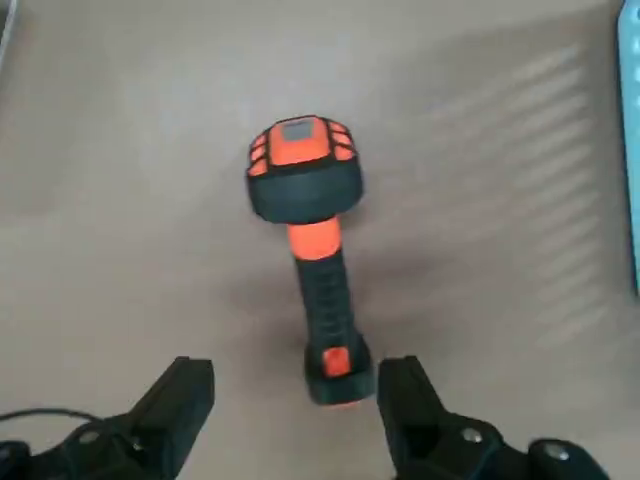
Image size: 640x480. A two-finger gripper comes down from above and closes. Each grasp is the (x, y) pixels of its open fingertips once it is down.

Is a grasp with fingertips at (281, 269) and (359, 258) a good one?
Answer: Yes

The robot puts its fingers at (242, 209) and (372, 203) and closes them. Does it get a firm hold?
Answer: Yes

